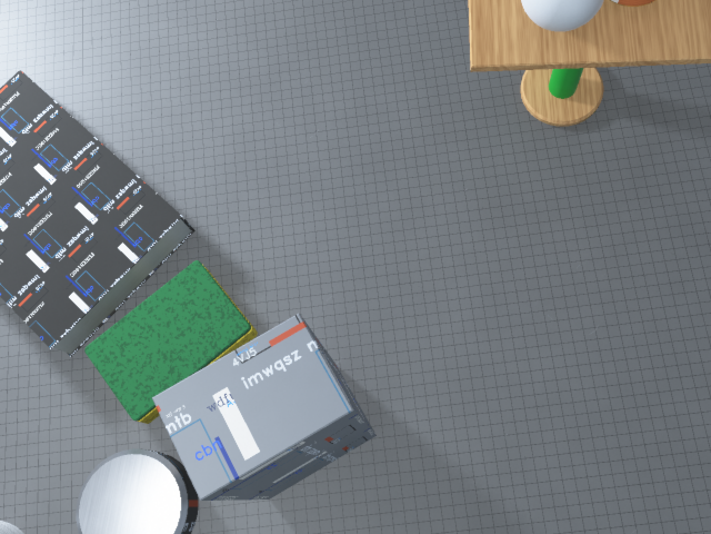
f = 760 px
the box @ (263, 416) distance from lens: 41.9 centimeters.
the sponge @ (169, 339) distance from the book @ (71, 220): 13.4 centimeters.
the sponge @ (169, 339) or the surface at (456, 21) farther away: The surface at (456, 21).
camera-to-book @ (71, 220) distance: 62.8 centimeters.
